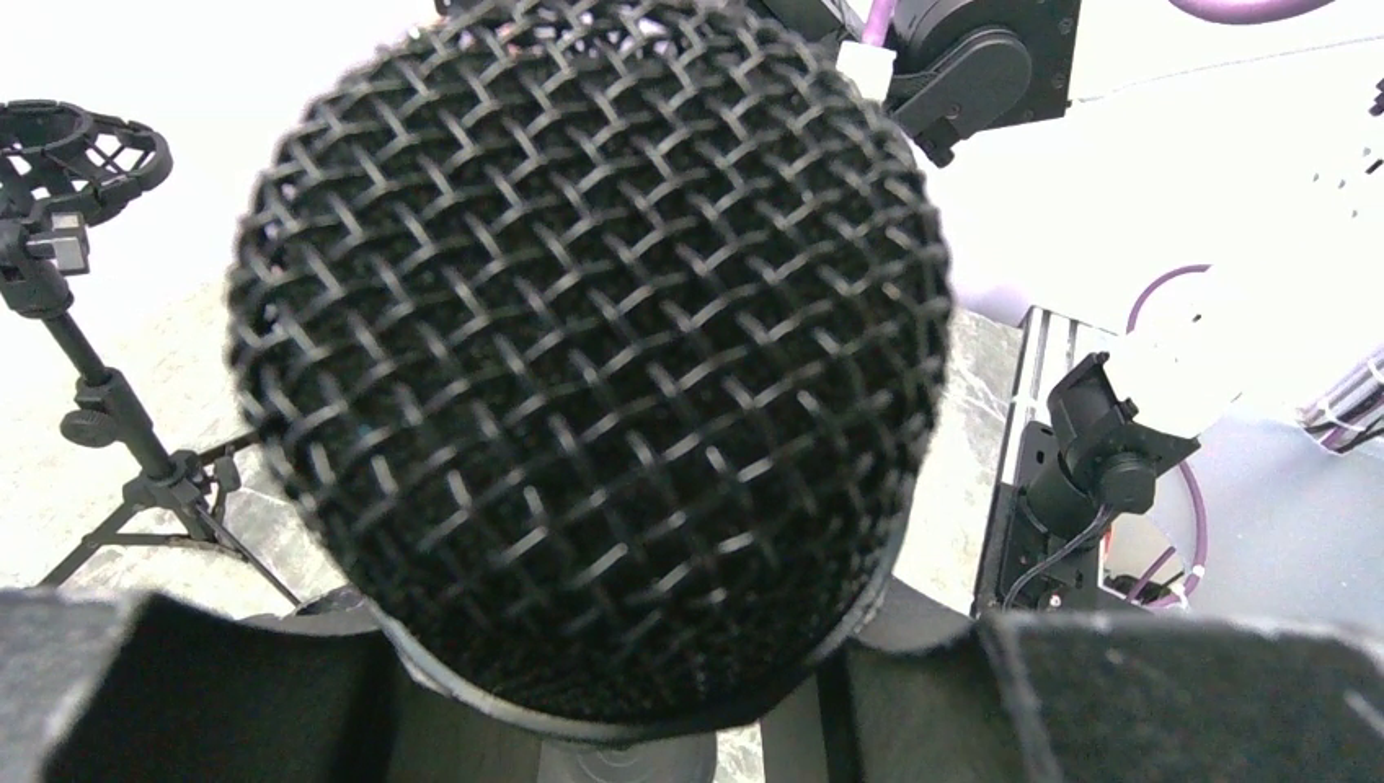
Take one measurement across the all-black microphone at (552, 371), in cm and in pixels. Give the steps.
Physical size ≈ 6.0 cm
Endpoints: (234, 371), (942, 371)
Size in pixels = 942 - 234 = 708 px
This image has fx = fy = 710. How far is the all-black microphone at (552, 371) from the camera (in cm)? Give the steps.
Distance from the camera = focal length × physical size / size in pixels = 710 × 6.0 / 708 = 6.0 cm
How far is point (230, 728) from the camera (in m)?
0.044
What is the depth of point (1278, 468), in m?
0.649
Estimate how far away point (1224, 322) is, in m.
0.398
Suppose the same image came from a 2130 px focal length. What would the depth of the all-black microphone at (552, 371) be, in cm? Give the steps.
Distance from the camera = focal length × physical size / size in pixels = 2130 × 6.0 / 708 = 18.1 cm
